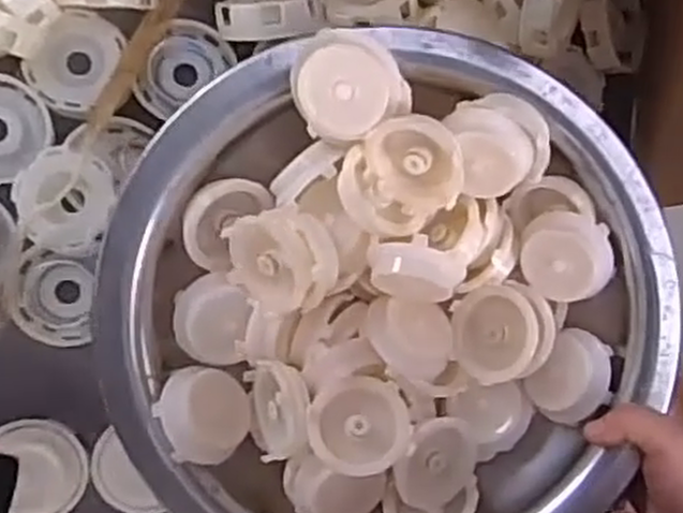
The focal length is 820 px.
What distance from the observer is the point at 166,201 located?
17.45 inches

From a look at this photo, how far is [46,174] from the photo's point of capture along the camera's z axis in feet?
1.591

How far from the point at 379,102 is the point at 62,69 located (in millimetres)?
210

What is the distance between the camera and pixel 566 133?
16.74 inches

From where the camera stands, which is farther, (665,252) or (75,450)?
(75,450)

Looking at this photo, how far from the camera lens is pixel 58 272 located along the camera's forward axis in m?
0.510

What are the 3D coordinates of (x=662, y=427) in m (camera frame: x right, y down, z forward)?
(0.166, 0.089, 0.404)

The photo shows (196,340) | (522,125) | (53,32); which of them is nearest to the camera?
(522,125)

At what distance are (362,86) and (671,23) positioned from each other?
0.232 m

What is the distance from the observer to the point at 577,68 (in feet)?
1.748

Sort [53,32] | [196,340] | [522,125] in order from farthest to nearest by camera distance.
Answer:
[53,32] → [196,340] → [522,125]

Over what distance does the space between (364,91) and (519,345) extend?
0.513ft

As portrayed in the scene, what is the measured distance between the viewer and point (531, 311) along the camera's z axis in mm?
438

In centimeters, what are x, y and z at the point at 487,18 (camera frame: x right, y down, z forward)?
(8.9, -14.4, 49.8)

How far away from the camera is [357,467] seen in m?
0.425

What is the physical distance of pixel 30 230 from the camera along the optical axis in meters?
0.481

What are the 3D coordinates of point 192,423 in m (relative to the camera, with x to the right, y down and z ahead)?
(-0.075, 0.086, 0.432)

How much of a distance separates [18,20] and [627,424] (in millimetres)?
382

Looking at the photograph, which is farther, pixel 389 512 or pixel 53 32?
pixel 53 32

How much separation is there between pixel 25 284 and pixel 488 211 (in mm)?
273

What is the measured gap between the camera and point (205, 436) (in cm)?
43.7

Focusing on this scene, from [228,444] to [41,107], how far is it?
22.3cm
